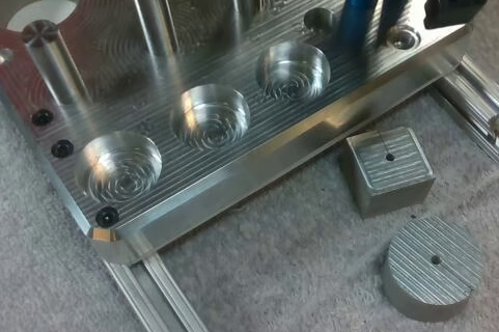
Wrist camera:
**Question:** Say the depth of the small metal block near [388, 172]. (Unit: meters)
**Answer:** 0.347

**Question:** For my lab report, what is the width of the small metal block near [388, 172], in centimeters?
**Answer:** 4.5

